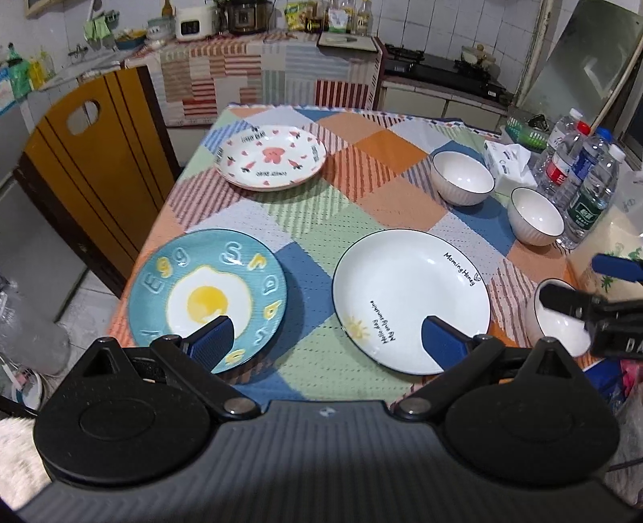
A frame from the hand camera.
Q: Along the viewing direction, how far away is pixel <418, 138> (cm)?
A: 64.1 centimetres
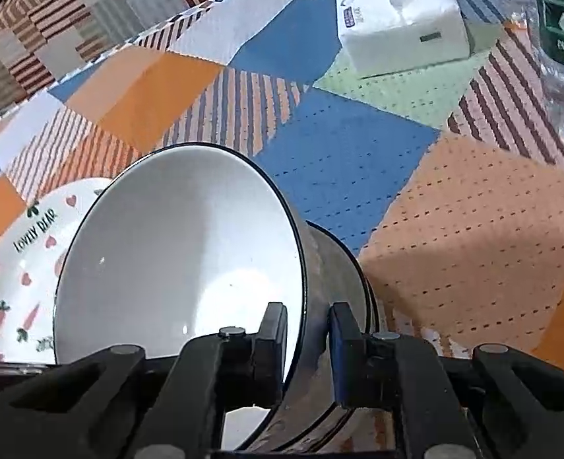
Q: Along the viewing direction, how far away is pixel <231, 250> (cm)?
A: 19.3 centimetres
